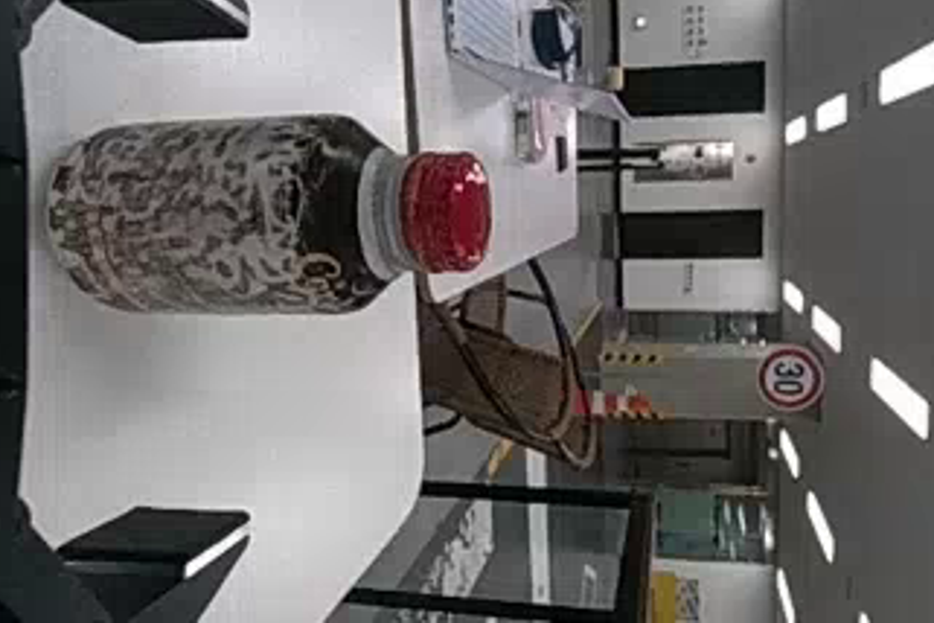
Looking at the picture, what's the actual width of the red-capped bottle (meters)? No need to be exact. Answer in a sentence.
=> The breadth of the red-capped bottle is about 0.06 m.
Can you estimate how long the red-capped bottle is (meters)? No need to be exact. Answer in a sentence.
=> The span of the red-capped bottle along its longest direction is 0.14 m.
